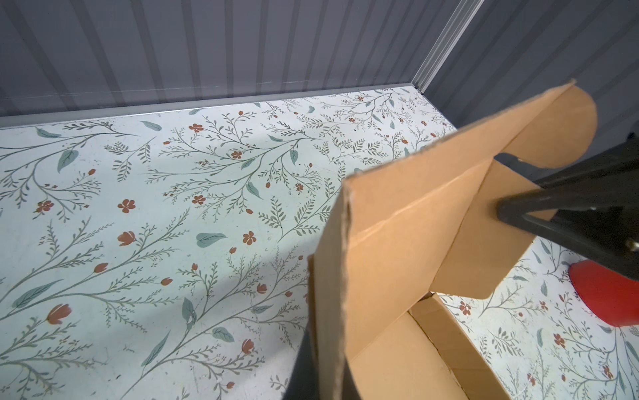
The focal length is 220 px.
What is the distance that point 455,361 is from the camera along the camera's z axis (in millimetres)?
247

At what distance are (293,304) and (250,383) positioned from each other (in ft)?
0.249

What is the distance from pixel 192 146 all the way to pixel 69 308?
0.694 ft

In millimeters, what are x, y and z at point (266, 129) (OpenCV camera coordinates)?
(-94, -116, 394)

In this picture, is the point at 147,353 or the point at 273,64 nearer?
the point at 147,353

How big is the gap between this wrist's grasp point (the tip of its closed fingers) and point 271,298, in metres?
0.178

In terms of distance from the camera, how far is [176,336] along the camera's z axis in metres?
0.213

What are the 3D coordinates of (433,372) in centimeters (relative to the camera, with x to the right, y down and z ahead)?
(12.6, 17.9, 24.8)

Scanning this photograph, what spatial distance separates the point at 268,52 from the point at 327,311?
0.456 metres

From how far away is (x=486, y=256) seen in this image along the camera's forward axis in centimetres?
18.8

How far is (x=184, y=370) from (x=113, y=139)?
0.283 meters

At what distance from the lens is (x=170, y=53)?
0.337 meters

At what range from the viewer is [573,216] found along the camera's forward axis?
0.513ft

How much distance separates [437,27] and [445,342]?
69.3 cm

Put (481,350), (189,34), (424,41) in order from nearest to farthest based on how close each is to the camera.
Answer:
(481,350)
(189,34)
(424,41)

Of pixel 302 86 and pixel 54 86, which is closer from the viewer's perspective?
pixel 54 86

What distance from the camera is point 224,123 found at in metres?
0.372

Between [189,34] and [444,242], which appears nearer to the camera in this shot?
[444,242]

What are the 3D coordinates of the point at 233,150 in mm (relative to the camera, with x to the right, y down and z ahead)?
(-133, -71, 347)

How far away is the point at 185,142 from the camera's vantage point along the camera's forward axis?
1.083 feet

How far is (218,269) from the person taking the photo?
9.99 inches

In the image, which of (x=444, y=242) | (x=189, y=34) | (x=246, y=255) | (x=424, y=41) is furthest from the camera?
(x=424, y=41)

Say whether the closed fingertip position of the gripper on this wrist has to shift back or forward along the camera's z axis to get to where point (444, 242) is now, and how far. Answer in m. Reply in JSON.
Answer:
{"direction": "forward", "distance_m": 0.090}

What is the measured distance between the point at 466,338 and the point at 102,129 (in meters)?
0.500

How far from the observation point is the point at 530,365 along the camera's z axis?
30.3 cm

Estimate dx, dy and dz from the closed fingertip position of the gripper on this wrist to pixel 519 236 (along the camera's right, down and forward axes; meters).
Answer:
(0.152, -0.025, 0.077)

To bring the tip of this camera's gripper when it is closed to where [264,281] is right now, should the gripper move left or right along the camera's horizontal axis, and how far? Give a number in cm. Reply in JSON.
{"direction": "left", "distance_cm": 6.4}
